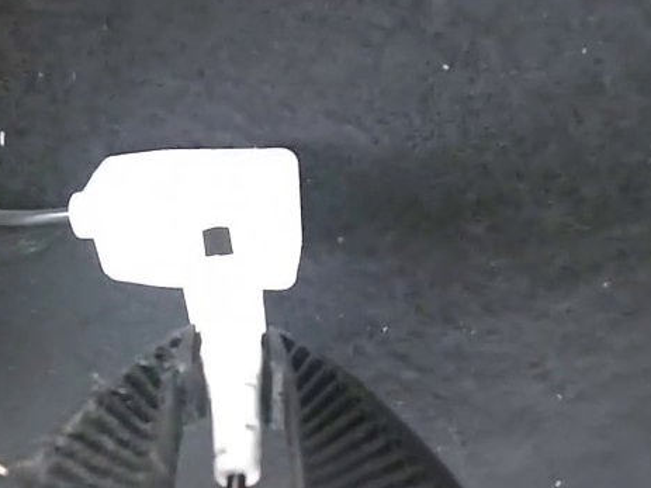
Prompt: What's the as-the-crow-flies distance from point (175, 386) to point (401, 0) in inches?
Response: Approx. 3 inches

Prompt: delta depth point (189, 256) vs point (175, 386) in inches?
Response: Approx. 1 inch

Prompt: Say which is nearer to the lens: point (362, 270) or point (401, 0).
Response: Point (401, 0)

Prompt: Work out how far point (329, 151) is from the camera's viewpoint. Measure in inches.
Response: Approx. 6 inches

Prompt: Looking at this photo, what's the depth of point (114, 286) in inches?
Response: Approx. 7 inches

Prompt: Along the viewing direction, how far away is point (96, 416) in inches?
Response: Approx. 4 inches

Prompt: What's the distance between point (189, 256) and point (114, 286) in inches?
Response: Approx. 2 inches

